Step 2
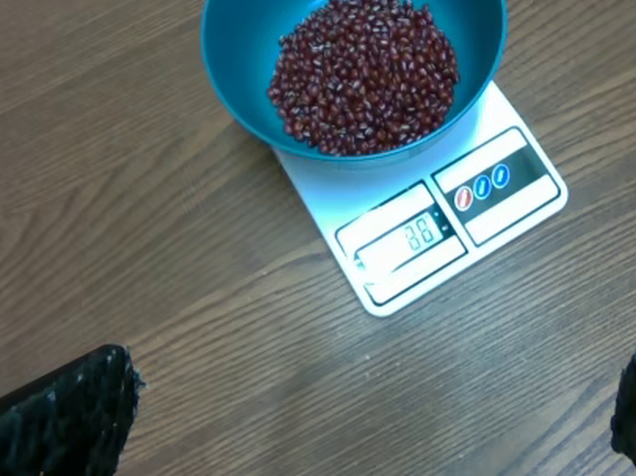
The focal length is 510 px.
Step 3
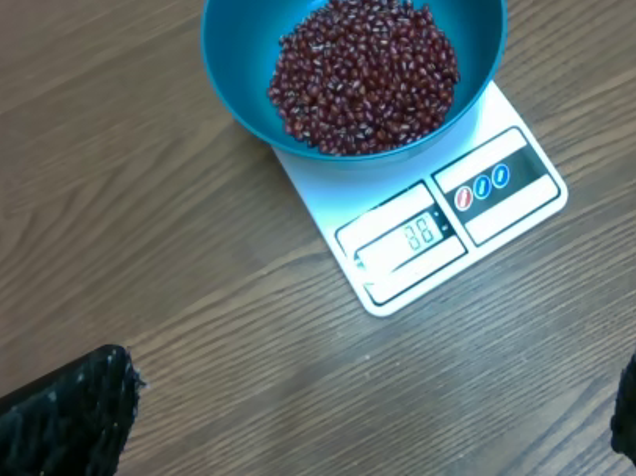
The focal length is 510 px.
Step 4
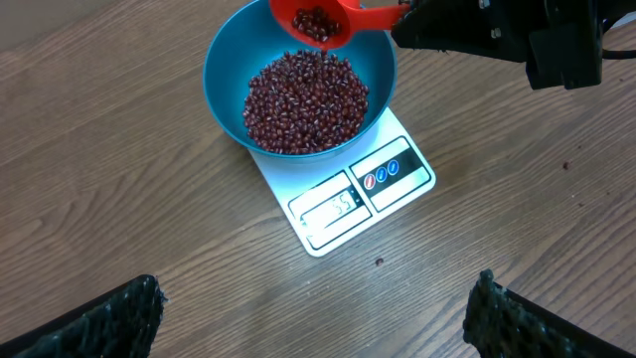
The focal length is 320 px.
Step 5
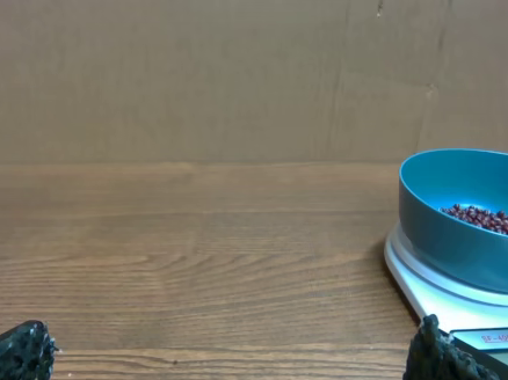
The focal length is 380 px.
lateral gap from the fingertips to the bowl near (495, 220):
0.256 m to the right
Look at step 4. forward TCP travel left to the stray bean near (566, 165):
0.244 m
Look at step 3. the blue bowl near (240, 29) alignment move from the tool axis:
0.087 m to the left, 0.027 m up
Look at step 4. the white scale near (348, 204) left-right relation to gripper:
right
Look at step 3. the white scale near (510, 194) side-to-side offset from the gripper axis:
0.082 m to the right
